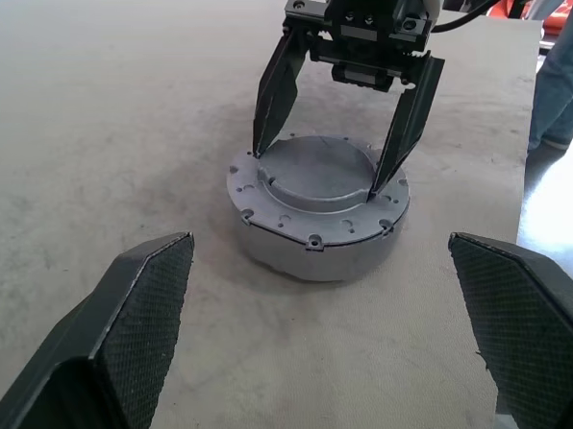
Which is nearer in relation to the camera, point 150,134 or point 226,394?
point 226,394

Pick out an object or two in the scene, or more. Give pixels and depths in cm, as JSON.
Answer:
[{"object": "motor housing", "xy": [314, 253], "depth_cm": 16.8}]

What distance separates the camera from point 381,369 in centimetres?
16.3

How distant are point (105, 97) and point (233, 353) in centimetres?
29.2

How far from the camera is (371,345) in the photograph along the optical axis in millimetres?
171

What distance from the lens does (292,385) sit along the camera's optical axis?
157 mm

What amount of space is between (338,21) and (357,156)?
0.069 m

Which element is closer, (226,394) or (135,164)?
(226,394)

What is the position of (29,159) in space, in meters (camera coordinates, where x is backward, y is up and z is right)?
(-0.278, 0.040, -0.189)

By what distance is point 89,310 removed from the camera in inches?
2.51

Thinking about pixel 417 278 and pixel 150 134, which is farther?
pixel 150 134

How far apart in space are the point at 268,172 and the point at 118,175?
0.127m

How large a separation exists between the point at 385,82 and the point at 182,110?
7.46 inches

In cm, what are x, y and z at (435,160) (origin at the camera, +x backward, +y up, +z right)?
(-28.5, 4.0, 11.3)

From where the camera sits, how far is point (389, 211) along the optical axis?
0.180 m

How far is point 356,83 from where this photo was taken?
0.223 metres

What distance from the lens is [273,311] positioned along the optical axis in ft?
0.605

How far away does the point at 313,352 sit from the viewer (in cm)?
16.8
